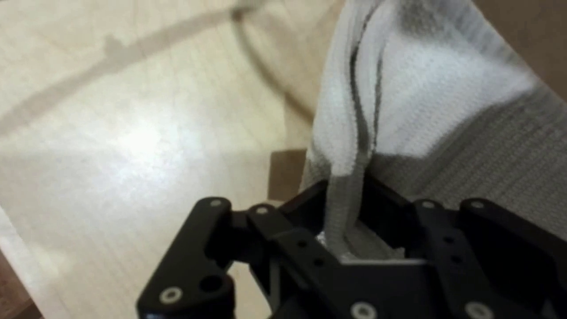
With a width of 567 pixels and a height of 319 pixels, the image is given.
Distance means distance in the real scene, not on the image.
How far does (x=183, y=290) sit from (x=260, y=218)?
40mm

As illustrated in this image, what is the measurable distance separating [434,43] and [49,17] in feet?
0.620

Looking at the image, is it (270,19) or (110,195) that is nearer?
(270,19)

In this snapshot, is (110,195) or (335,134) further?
(110,195)

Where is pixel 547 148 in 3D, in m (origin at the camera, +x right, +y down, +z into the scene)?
(0.123, -0.006, 0.153)

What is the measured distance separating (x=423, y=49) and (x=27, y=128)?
8.22 inches

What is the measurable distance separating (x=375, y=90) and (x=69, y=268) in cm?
20.1

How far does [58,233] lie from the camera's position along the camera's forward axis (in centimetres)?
19.0

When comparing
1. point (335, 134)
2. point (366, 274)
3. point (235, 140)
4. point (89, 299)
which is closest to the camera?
point (366, 274)

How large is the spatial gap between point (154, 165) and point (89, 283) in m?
0.087

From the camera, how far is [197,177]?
0.587 feet

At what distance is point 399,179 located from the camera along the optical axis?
16.1 cm

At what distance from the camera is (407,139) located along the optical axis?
15.8 cm

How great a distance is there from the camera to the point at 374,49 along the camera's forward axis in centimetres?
14.9

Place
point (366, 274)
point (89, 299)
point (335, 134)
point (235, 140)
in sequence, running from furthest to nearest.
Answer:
point (89, 299), point (235, 140), point (335, 134), point (366, 274)

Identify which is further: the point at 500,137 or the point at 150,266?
the point at 150,266

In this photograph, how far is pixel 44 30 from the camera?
6.51 inches

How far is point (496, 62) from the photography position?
148 mm

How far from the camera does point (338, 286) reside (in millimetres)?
76

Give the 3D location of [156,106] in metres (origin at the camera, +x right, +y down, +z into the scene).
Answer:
(-0.068, -0.028, 0.171)

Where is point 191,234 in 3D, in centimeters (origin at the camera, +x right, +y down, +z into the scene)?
(-3.1, 2.4, 10.7)

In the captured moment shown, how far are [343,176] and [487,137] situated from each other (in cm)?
7.5

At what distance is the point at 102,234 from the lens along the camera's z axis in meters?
0.189
